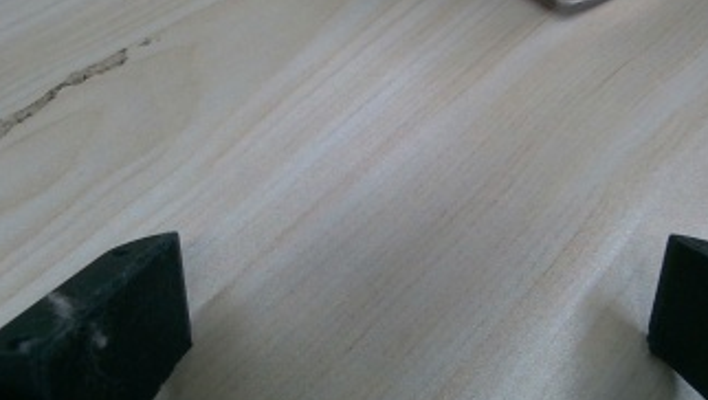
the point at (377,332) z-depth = 10 cm
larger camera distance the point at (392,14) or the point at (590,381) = the point at (392,14)
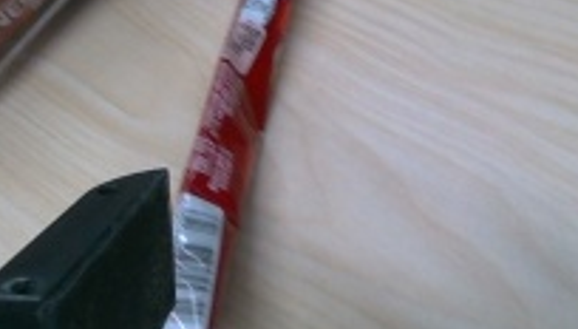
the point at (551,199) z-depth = 15 cm
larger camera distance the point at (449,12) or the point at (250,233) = the point at (449,12)
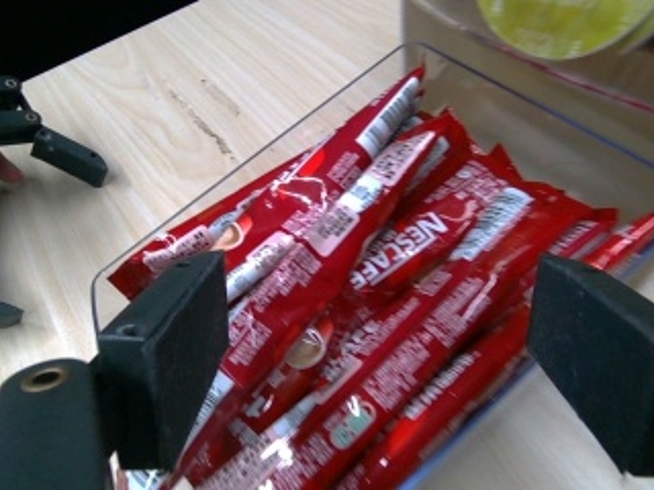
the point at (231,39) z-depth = 36 cm
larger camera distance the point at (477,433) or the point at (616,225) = the point at (477,433)
